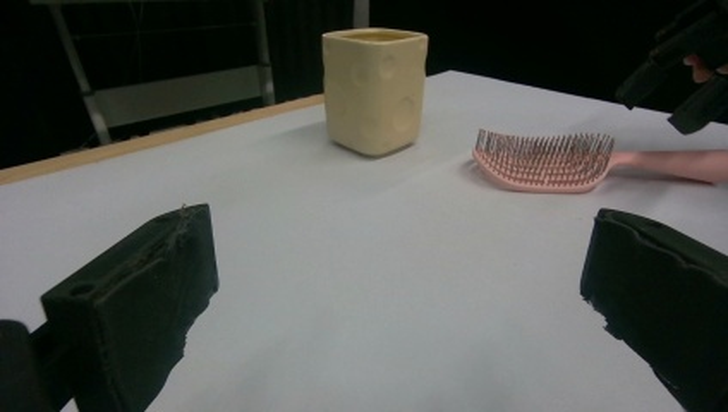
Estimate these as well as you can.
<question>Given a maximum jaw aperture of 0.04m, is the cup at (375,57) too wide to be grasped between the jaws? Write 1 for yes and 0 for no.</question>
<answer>1</answer>
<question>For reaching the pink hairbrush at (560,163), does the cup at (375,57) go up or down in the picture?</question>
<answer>Down</answer>
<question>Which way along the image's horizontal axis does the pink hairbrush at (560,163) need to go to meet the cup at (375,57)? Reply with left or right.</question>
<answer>Left</answer>
